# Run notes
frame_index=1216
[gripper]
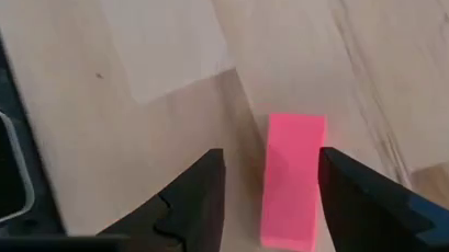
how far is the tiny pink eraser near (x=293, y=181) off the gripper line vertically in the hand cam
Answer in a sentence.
The tiny pink eraser near (x=293, y=181) is 0.012 metres down.
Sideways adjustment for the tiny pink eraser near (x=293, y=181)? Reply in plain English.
0.007 metres to the right to line up with the tiny pink eraser near (x=293, y=181).
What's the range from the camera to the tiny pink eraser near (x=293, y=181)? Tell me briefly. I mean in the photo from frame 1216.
Roughly 0.121 metres.
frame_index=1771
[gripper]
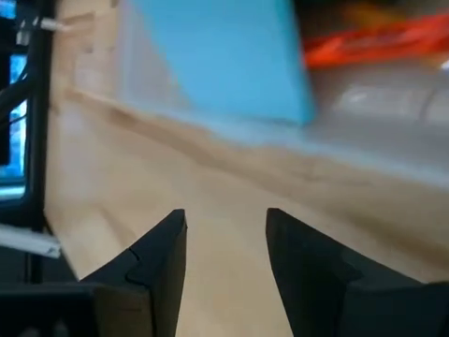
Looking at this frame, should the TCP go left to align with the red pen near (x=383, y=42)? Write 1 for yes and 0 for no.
0
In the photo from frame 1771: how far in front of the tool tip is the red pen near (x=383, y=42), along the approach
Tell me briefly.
About 0.015 metres.
